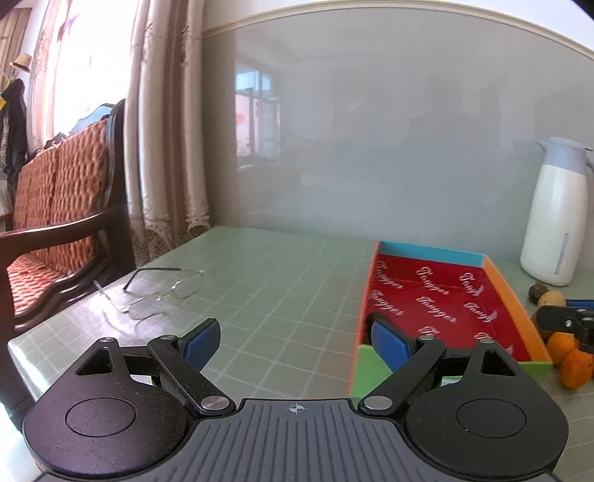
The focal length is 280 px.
Prompt: I'm checking: the spot at column 343, row 197 further than 350 mm from the camera?
Response: Yes

Prompt: Which has the larger depth value, the spot at column 251, row 370 or the green tiled table near column 278, row 281?
Response: green tiled table near column 278, row 281

Prompt: how much farther is the spot at column 90, row 257 compared to the spot at column 217, row 288
Report lengths in millimeters. Digits only.
Response: 280

Prompt: Can you tell how far the spot at column 493, row 73 is from the camera, in millimeters? Digits only.
Response: 362

Prompt: What is the distance between the camera and the spot at column 379, row 71, in millimeters? Digits only.
Response: 458

